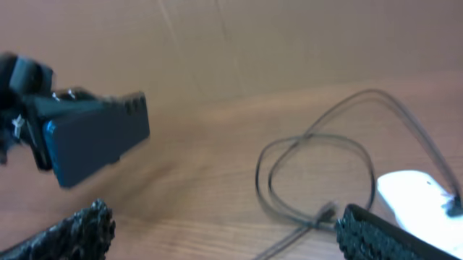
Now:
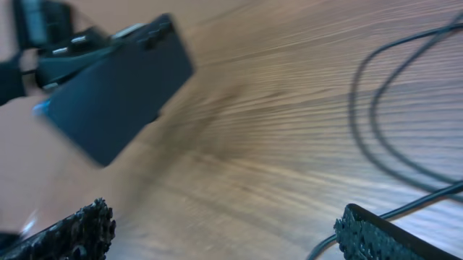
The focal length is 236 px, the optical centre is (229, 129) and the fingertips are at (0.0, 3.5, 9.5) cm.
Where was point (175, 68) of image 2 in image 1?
[137, 131]
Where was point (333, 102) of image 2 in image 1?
[245, 175]
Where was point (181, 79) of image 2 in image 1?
[139, 138]
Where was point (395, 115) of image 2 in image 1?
[284, 181]
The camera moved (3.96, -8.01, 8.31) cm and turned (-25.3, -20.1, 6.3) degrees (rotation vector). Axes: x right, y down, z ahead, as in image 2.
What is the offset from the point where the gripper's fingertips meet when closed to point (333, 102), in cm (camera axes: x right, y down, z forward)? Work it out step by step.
Match in image 1: (245, 175)
Lens distortion: small
Corrected for the turn = (245, 175) rotated by (25.3, 20.1, -6.3) degrees = (336, 60)
Shift in y = 60 - 102 = -42 px
Pixels from centre = 60 - 129 = -69 px
Depth = (focal length × move down - pixels from centre × move ahead) / shift = (236 × (-8.01) - (-69) × 8.31) / (-42) = (-1890.36 - (-573.39)) / (-42) = -1316.97 / (-42) = 31.4 cm
Right of the camera ≈ 14.0 cm
Down from the camera ≈ -3.5 cm
From the fingertips = (right, down, depth) - fingertips = (14.0, -3.5, 31.4) - (0.0, 3.5, 9.5) = (14.0, -7.0, 21.9) cm
Would closing now pinch that exact spot? no
